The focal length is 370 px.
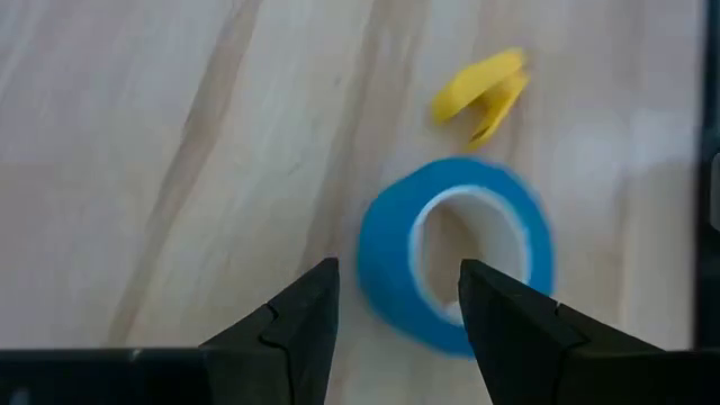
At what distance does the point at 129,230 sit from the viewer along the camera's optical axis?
0.347ft

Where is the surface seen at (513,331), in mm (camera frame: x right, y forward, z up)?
(31, 74, -26)

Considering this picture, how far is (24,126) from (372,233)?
0.104m

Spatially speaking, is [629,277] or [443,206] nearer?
[443,206]

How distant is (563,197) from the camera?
156mm

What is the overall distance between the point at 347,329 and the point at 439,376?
38 millimetres

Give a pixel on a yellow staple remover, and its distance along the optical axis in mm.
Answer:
(484,91), 134 mm

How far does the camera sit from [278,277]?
11.6 centimetres

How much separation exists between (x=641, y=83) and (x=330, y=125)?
0.543ft

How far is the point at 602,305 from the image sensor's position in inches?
6.07

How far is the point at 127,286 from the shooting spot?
103 millimetres

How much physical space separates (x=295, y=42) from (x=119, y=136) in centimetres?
6.6

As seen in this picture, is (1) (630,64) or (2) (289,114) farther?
(1) (630,64)

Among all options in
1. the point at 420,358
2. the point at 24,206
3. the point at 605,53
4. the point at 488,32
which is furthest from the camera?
the point at 605,53

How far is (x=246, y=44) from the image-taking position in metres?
0.125

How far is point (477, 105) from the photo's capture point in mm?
149

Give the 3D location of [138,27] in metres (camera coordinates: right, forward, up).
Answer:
(-0.072, 0.115, 0.057)

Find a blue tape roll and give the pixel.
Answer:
(457, 253)

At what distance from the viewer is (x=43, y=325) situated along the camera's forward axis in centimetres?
9.6
